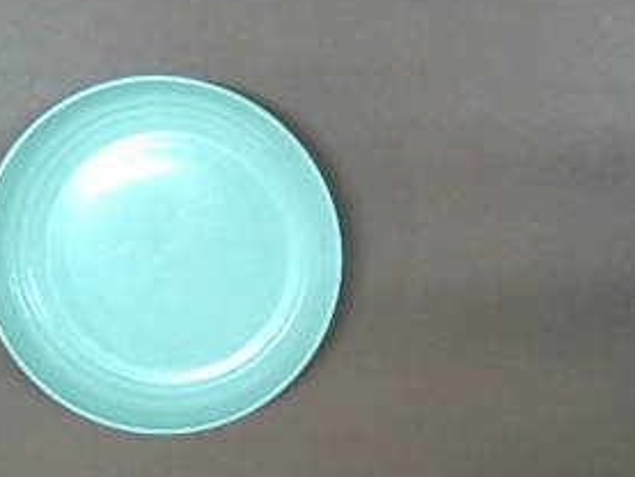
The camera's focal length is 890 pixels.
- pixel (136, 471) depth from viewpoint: 530mm
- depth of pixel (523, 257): 515mm
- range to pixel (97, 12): 494mm
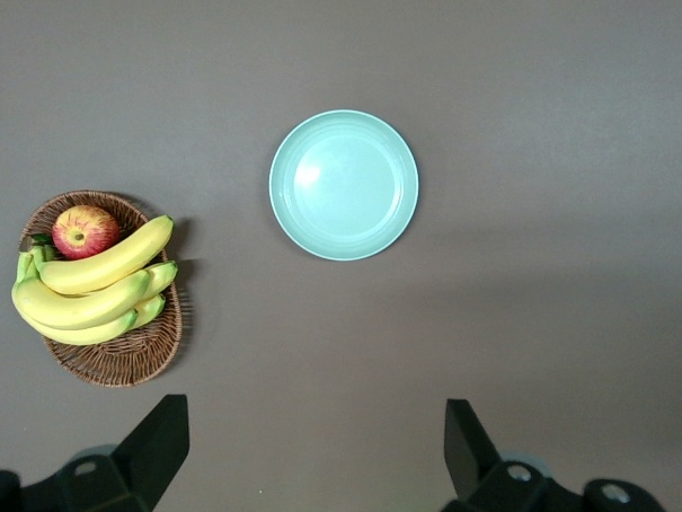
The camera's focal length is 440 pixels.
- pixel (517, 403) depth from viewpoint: 652mm
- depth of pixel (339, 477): 675mm
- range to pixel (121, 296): 541mm
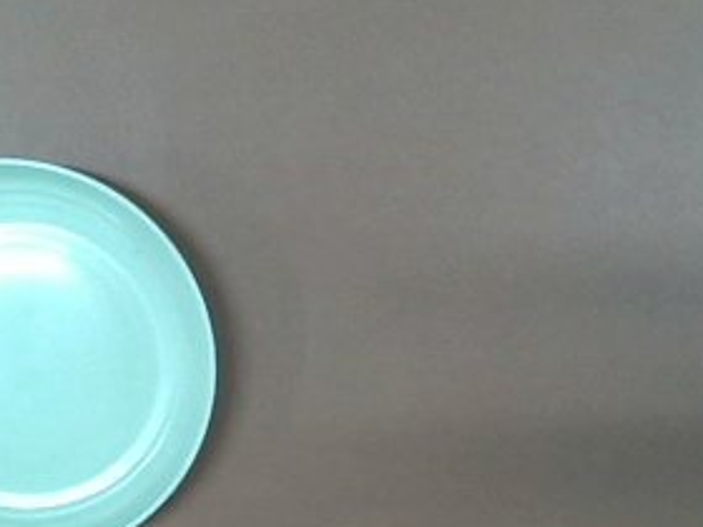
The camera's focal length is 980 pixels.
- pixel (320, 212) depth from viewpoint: 493mm
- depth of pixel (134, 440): 483mm
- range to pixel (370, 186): 494mm
